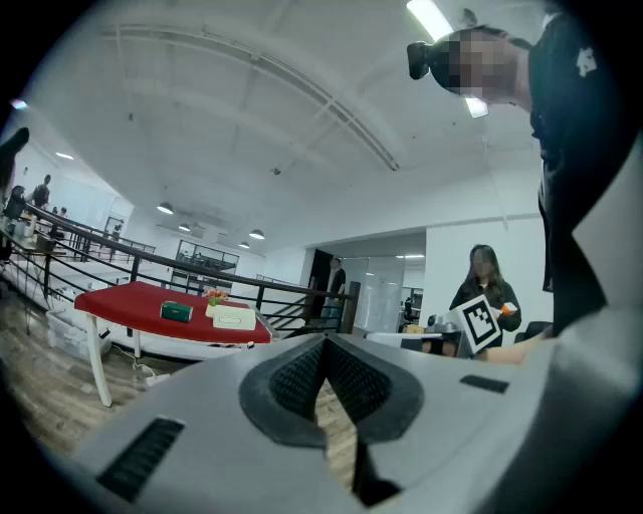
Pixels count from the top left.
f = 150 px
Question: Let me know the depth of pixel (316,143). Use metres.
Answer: 2.54 metres

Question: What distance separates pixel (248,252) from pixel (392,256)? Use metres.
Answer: 6.53 metres

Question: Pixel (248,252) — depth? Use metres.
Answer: 7.18 metres

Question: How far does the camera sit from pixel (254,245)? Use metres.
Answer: 7.27 metres

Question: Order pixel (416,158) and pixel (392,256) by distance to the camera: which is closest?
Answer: Pixel (416,158)

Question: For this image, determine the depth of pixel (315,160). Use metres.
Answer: 3.00 metres

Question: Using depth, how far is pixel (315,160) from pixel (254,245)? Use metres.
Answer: 5.65 metres

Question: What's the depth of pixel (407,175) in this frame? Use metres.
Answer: 2.36 metres

